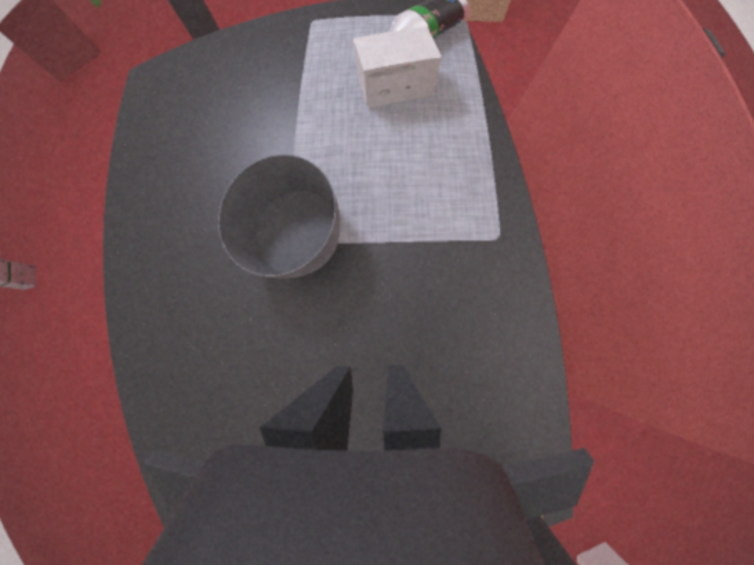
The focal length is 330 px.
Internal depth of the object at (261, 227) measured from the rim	9.7 cm
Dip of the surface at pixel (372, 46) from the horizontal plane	0°
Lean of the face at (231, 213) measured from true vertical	3°
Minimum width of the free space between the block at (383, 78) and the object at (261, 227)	14.8 cm
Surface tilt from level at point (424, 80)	90°
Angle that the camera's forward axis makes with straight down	5°
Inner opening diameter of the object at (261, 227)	14.0 cm
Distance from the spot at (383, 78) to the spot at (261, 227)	27.0 cm
